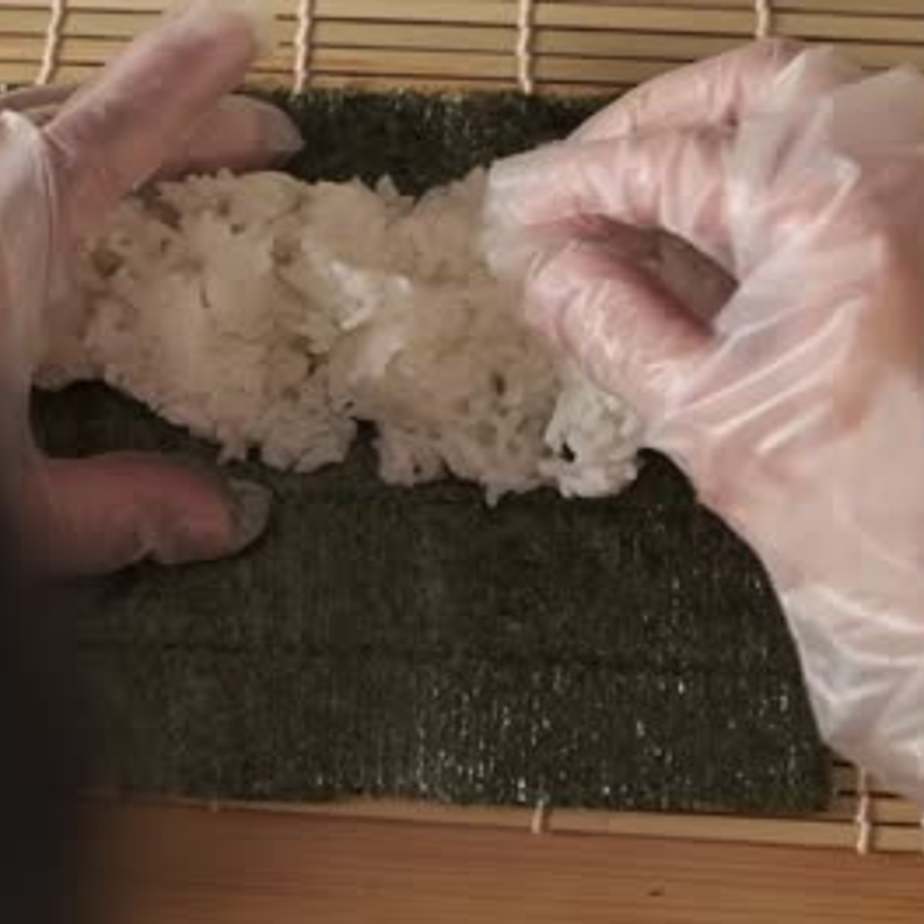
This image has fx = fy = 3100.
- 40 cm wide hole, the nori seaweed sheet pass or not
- yes
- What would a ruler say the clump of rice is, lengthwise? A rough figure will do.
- 12 cm
